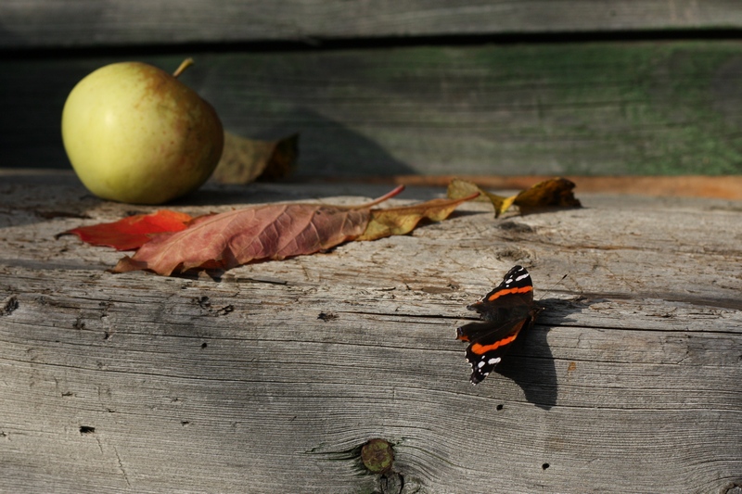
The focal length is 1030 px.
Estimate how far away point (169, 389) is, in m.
0.35
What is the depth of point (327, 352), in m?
0.35
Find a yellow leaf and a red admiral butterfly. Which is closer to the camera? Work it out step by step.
Yellow leaf: at (408, 217), depth ≈ 43.7 cm
Red admiral butterfly: at (499, 322), depth ≈ 33.3 cm
Comparison: 33.3 < 43.7
Answer: red admiral butterfly
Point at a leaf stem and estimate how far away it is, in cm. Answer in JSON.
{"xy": [381, 198], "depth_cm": 43.4}
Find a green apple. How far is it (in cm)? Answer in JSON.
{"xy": [140, 134], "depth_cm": 44.8}
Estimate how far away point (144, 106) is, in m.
0.45
